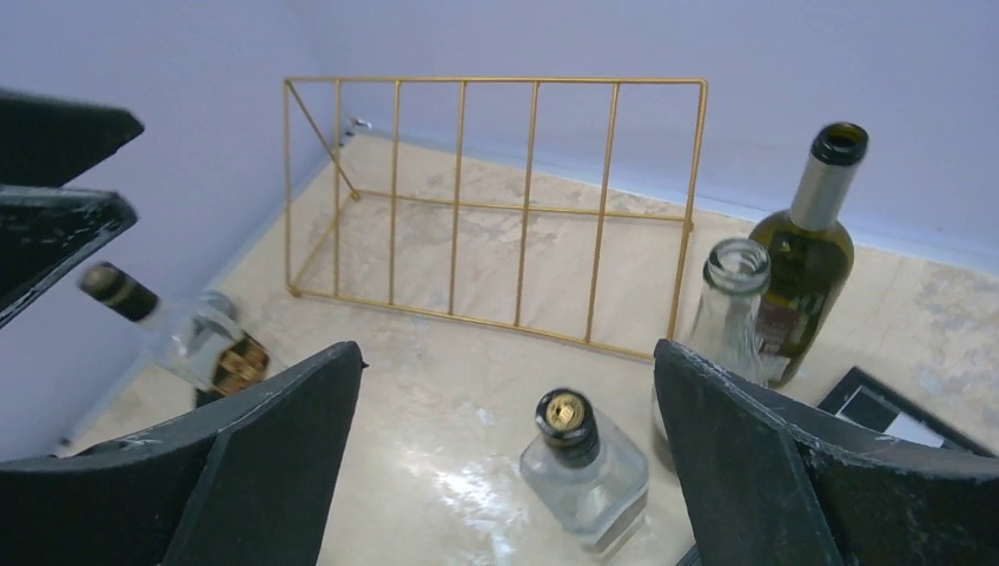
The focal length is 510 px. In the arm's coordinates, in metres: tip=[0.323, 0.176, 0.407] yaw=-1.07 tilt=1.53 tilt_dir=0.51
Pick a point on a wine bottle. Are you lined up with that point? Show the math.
Wine bottle: at (196, 342)
Going straight down, the gripper lands: below the picture
Offset right in the picture ≈ -0.326 m
Offset up in the picture ≈ 0.184 m
Picture right, in the arm's axes = (cos(yaw), sin(yaw)) = (cos(-1.07), sin(-1.07)) = (0.480, -0.877)
Picture up, in the arm's axes = (-sin(yaw), cos(yaw)) = (0.877, 0.480)
Move = offset right × picture right + offset up × picture up = -0.326 × (0.480, -0.877) + 0.184 × (0.877, 0.480) = (0.005, 0.374) m
New position = tip + move = (0.323, 0.176) + (0.005, 0.374) = (0.328, 0.550) m
Distance to move = √(0.005² + 0.374²) = 0.374 m
Lined up (within 0.02 m)? 0.374 ≥ 0.02, so no
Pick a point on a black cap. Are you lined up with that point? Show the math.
Black cap: at (105, 283)
Going straight down, the gripper lands: below the picture
Offset right in the picture ≈ -0.338 m
Offset up in the picture ≈ 0.182 m
Picture right, in the arm's axes = (cos(yaw), sin(yaw)) = (cos(-1.07), sin(-1.07)) = (0.480, -0.877)
Picture up, in the arm's axes = (-sin(yaw), cos(yaw)) = (0.877, 0.480)
Move = offset right × picture right + offset up × picture up = -0.338 × (0.480, -0.877) + 0.182 × (0.877, 0.480) = (-0.003, 0.384) m
New position = tip + move = (0.323, 0.176) + (-0.003, 0.384) = (0.320, 0.560) m
Distance to move = √((-0.003)² + 0.384²) = 0.384 m
Lined up (within 0.02 m)? 0.384 ≥ 0.02, so no
